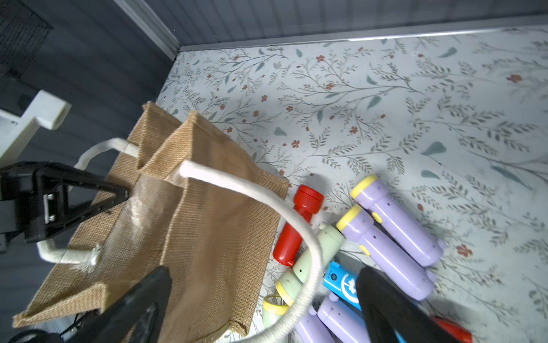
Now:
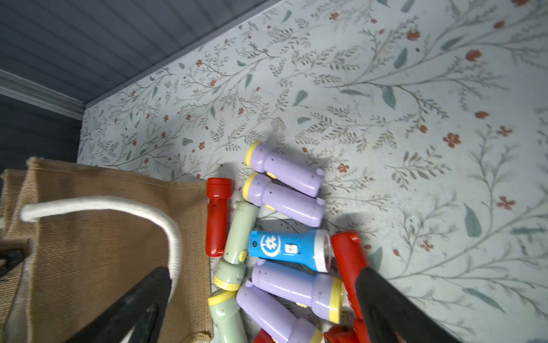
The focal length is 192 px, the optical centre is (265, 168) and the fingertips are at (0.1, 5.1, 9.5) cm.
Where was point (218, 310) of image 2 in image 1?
[273, 320]
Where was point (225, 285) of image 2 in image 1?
[288, 299]
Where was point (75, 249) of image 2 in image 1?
[200, 215]
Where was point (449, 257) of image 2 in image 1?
out of view
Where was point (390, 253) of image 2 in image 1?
out of view
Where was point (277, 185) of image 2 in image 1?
[381, 231]
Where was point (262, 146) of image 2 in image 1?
[380, 184]
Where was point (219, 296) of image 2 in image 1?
[280, 307]
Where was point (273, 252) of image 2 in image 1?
[355, 298]
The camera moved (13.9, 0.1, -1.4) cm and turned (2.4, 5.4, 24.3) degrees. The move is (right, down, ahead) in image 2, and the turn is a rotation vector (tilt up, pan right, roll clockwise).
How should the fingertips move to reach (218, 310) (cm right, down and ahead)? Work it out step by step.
Match in image 1: (273, 320)
Lens distortion: small
Corrected for the turn = (273, 320) rotated by (-2.4, -5.4, -24.3) degrees = (320, 317)
Shift in x = 320 - 218 = 102 px
Pixels from centre = 320 - 265 = 55 px
Depth = (focal length * move right - pixels from centre * move ahead) / shift = (192 * 13.9 - 55 * (-1.4)) / 102 = (2668.8 - (-77)) / 102 = 2745.8 / 102 = 26.9 cm
Right of the camera ≈ -6.6 cm
Down from the camera ≈ 18.5 cm
Offset = (right, down, depth) - fingertips = (-6.6, 18.5, 26.9) - (0.1, 5.1, 9.5) = (-6.7, 13.4, 17.4) cm
Is that point where the fingertips would close? no
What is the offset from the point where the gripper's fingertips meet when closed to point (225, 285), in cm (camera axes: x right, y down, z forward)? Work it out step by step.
Match in image 1: (288, 299)
Lens distortion: small
Corrected for the turn = (288, 299) rotated by (-2.4, -5.4, -24.3) degrees = (325, 290)
Shift in x = 325 - 225 = 100 px
Pixels from centre = 325 - 265 = 60 px
Depth = (focal length * move right - pixels from centre * move ahead) / shift = (192 * 13.9 - 60 * (-1.4)) / 100 = (2668.8 - (-84)) / 100 = 2752.8 / 100 = 27.5 cm
Right of the camera ≈ -5.8 cm
Down from the camera ≈ 15.6 cm
Offset = (right, down, depth) - fingertips = (-5.8, 15.6, 27.5) - (0.1, 5.1, 9.5) = (-5.9, 10.5, 18.0) cm
Is that point where the fingertips would close? no
